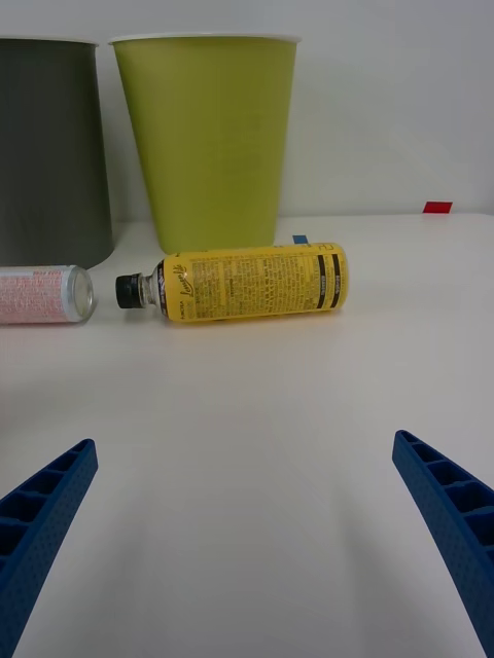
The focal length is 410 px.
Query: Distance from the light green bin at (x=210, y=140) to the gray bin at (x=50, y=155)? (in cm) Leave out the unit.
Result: 15.9
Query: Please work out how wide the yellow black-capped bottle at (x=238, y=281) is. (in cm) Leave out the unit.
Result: 6.3
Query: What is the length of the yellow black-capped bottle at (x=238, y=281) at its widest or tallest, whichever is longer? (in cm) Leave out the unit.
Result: 20.3
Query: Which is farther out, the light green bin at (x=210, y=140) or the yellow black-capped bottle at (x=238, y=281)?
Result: light green bin
